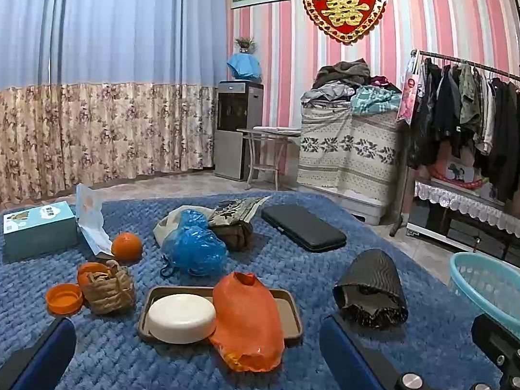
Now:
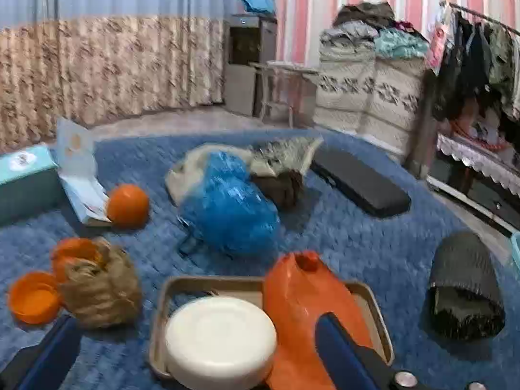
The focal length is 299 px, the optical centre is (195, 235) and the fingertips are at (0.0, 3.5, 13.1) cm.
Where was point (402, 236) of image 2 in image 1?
[331, 263]
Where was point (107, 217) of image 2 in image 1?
[112, 254]
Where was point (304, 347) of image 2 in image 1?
[233, 320]
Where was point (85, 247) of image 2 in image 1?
[100, 266]
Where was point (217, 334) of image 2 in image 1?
[178, 309]
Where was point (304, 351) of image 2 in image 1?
[233, 322]
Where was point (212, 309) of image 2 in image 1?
[177, 298]
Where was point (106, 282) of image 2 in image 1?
[114, 283]
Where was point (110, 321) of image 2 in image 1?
[115, 307]
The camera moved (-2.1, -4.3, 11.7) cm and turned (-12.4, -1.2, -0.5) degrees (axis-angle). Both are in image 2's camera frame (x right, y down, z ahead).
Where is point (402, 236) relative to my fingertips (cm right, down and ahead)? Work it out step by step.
Same point in image 1: (331, 263)
Lens distortion: too large to triangulate
Depth ≈ 25.7 cm
Right of the camera ≈ 21.6 cm
Down from the camera ≈ 0.2 cm
Offset = (right, down, depth) − fingertips = (21.6, 0.2, 25.7) − (0.0, 3.5, 13.1) = (21.6, -3.3, 12.6) cm
Is that point where the fingertips would close? no
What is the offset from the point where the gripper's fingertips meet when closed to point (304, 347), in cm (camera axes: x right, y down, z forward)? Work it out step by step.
Same point in image 1: (233, 320)
Lens distortion: too large to triangulate
Depth ≈ 14.8 cm
Right of the camera ≈ 6.0 cm
Down from the camera ≈ 6.1 cm
Offset = (right, down, depth) − fingertips = (6.0, 6.1, 14.8) − (0.0, 3.5, 13.1) = (6.0, 2.6, 1.7) cm
Is that point where the fingertips would close? no
